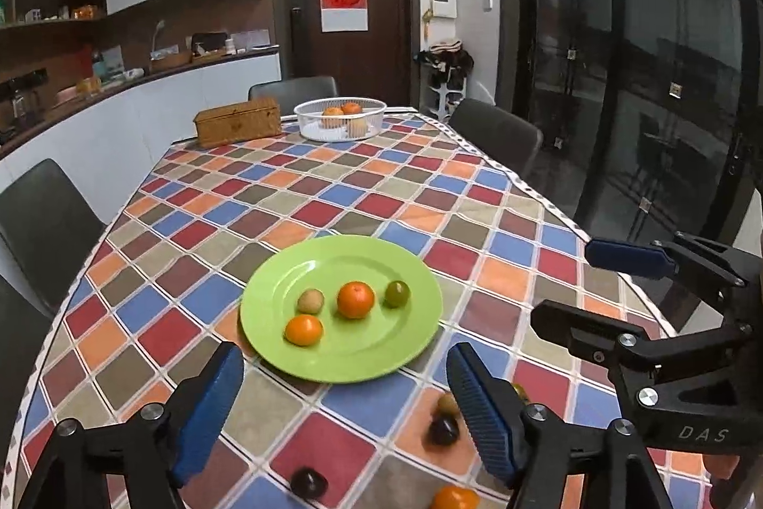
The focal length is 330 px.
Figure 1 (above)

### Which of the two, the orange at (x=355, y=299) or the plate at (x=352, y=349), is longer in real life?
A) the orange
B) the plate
B)

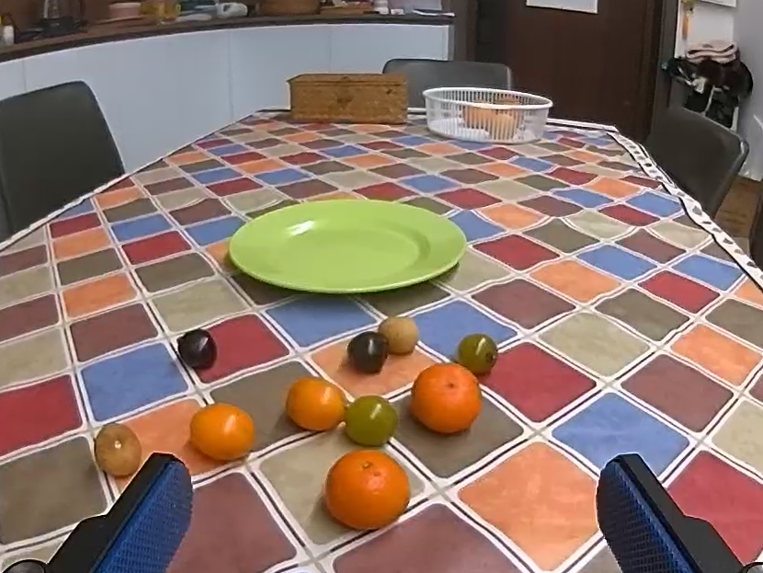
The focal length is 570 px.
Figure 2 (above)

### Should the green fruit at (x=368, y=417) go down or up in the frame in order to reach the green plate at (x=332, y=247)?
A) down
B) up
B)

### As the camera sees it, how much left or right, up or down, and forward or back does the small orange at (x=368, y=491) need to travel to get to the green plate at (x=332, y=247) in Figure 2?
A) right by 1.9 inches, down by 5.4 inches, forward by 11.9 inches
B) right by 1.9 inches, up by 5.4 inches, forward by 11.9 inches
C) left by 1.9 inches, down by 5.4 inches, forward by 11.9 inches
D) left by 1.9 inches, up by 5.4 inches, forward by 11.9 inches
D)

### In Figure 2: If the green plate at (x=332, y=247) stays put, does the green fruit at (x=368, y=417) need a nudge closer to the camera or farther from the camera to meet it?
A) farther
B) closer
A)

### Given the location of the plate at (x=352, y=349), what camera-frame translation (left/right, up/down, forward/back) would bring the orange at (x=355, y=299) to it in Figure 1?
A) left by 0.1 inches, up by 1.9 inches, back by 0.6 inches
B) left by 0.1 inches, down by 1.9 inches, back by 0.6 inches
B)

